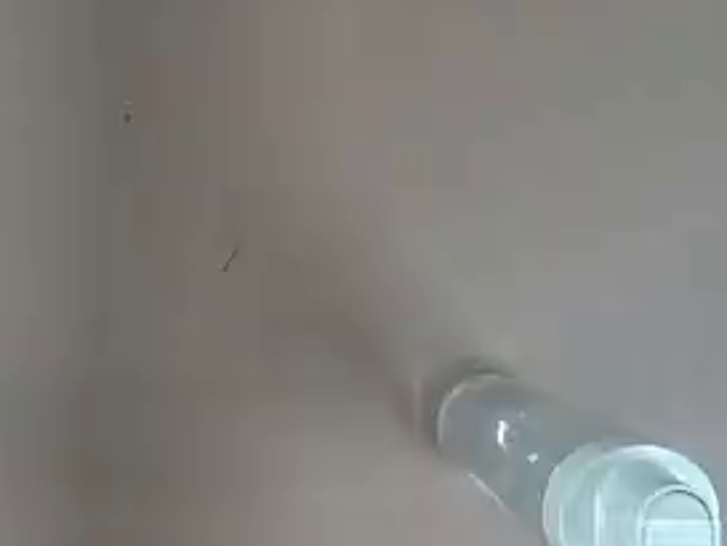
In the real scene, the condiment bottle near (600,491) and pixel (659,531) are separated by 3.3 centimeters, point to point.
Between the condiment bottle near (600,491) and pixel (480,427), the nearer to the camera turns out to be the condiment bottle near (600,491).
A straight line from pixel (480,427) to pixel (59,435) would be 24.1 centimeters long.
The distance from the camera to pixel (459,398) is 59.4 centimeters.
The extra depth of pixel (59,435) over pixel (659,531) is 21.1 centimeters.
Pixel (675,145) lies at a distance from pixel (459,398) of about 18.6 centimeters.
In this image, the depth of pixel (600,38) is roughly 62.0 centimeters.
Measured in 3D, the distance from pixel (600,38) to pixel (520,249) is 12.2 centimeters.
